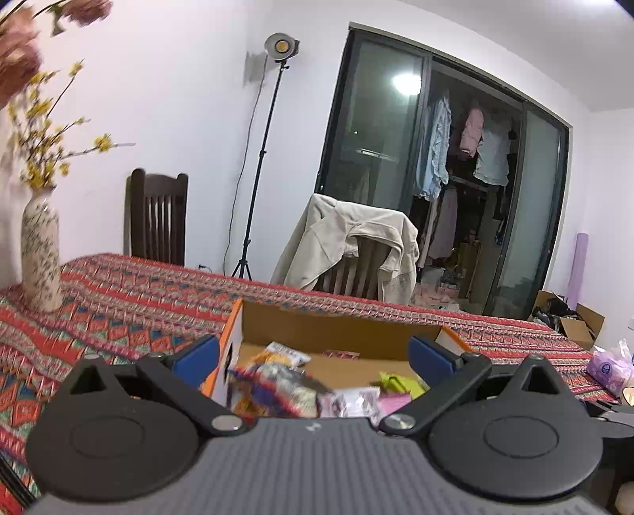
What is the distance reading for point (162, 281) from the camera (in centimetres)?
57.6

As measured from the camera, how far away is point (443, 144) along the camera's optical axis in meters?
2.44

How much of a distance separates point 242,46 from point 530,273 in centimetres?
299.9

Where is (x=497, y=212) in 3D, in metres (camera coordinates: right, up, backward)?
(2.440, 0.685, -3.372)

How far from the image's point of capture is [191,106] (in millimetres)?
992

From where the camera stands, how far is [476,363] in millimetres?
85

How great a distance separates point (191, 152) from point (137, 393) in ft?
4.09

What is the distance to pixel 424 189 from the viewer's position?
8.291 ft

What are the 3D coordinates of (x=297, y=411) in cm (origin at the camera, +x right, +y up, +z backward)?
(-1.3, -11.2, -20.6)

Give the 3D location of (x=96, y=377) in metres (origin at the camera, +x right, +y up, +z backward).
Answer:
(-0.071, -0.037, -0.071)

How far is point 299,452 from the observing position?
0.05 metres

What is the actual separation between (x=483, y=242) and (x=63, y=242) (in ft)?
14.01

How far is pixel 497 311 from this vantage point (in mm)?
2421

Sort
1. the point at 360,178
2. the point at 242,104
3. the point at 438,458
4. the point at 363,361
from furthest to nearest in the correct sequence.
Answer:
the point at 360,178
the point at 242,104
the point at 363,361
the point at 438,458

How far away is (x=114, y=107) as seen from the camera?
542mm

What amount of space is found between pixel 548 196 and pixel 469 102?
1213mm

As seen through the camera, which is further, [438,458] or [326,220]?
[326,220]

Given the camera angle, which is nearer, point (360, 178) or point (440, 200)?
point (360, 178)

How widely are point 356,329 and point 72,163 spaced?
0.67 metres

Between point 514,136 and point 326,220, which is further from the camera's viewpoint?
point 514,136

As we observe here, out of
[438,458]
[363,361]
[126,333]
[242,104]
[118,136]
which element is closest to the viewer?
[438,458]

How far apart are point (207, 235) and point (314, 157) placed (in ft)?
2.78

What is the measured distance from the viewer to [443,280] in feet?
12.51
